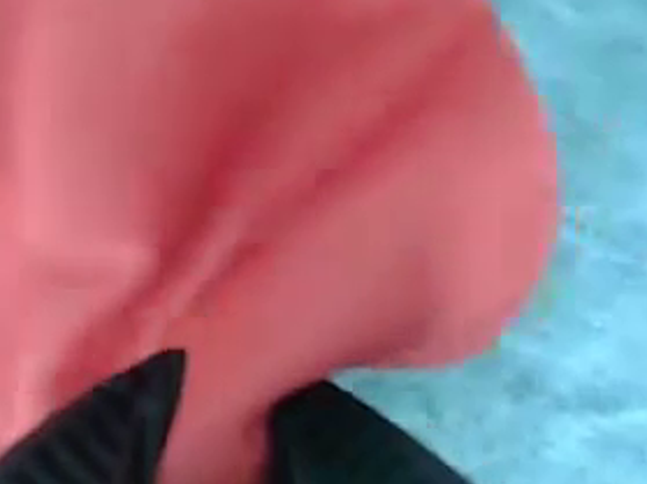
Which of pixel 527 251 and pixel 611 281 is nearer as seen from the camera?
pixel 527 251

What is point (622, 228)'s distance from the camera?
148 millimetres

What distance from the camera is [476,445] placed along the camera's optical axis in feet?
0.534

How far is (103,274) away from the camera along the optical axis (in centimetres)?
13.3

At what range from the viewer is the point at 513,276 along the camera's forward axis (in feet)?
0.431

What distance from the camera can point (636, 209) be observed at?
0.147 metres

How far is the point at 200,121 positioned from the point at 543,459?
7.8 centimetres

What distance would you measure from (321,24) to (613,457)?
0.085 metres

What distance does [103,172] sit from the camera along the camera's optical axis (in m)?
0.128

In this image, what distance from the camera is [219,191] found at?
12.9 centimetres

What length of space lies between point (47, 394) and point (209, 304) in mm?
29

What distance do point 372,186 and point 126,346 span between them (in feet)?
0.129

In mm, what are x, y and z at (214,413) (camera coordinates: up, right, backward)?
(-21, -13, -126)

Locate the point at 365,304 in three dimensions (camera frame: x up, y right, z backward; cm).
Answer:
(-0.8, 0.5, -12.7)

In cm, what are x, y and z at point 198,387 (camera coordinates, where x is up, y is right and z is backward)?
(-1.8, -1.5, -12.6)

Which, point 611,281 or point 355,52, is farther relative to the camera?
point 611,281

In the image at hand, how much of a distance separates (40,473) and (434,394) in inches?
2.77

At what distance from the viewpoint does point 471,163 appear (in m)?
0.125

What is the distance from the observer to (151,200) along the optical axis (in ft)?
0.425

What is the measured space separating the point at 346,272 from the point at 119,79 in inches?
1.41
